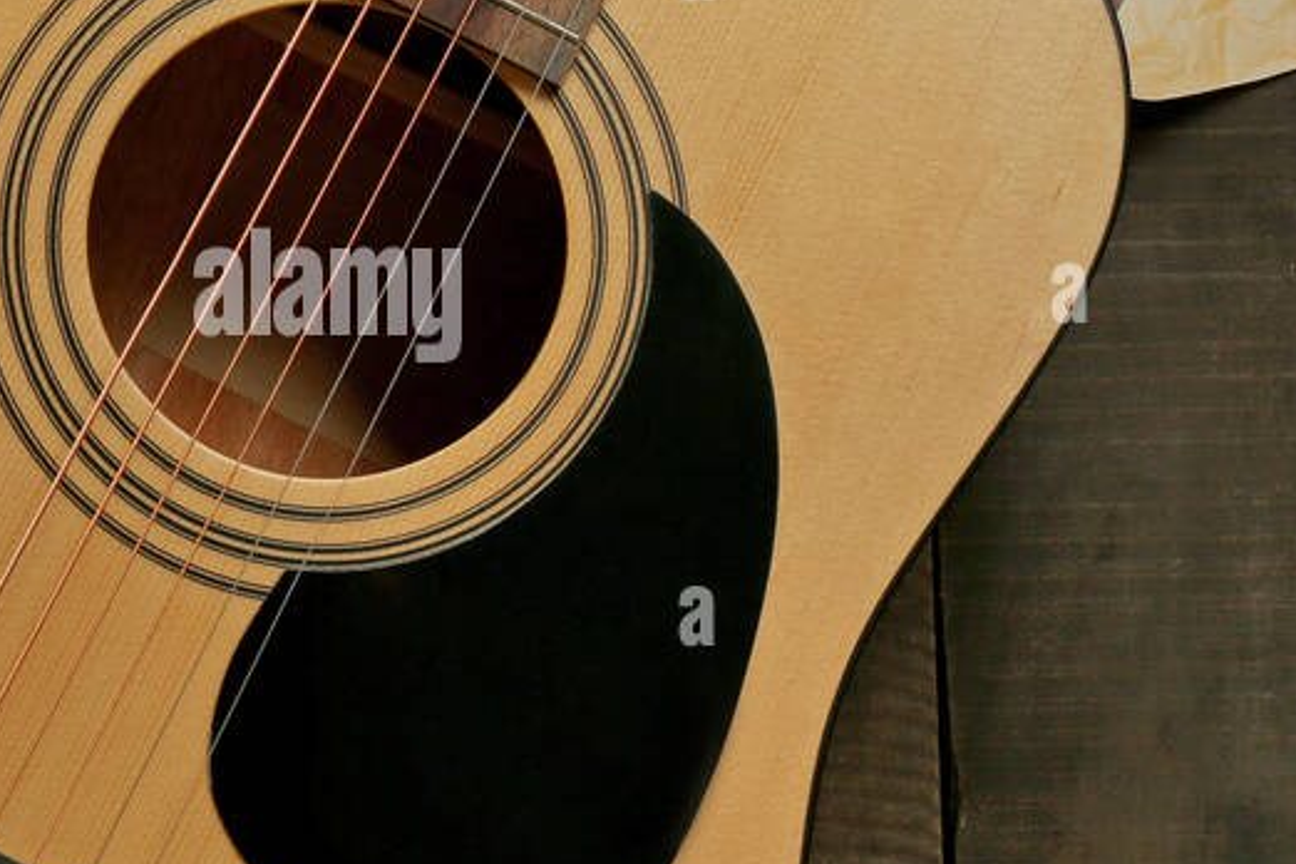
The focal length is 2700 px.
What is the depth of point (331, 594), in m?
0.545
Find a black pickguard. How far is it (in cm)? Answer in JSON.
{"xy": [520, 676], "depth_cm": 54.8}
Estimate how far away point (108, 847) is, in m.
0.538
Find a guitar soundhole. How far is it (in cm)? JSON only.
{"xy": [328, 242], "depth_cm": 60.8}
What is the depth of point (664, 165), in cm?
56.1
